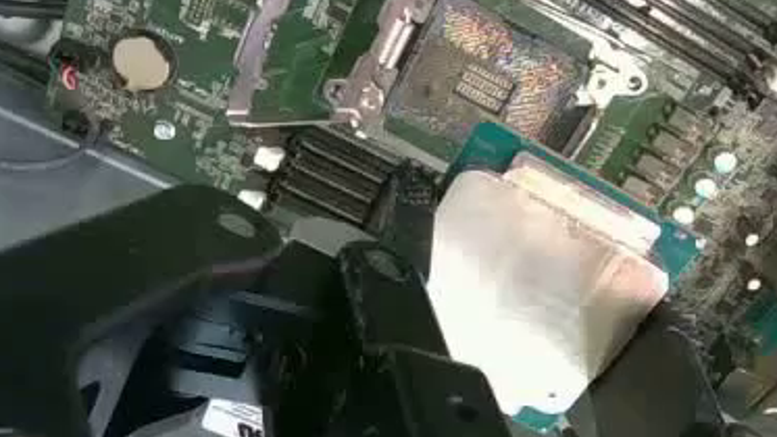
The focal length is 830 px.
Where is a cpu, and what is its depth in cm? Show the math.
Position in the image: (532, 292)
Edge pixels: (433, 220), (626, 341)
Span in the image = sqrt((626 - 433)^2 + (341 - 220)^2) = 228 px
Physical span ≈ 4.1 cm
Depth = focal length * physical span / span in the image = 830 * 4.1 / 228 = 14.9 cm
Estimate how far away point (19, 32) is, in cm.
31.1
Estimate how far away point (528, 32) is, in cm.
28.9
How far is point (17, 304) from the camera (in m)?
0.073
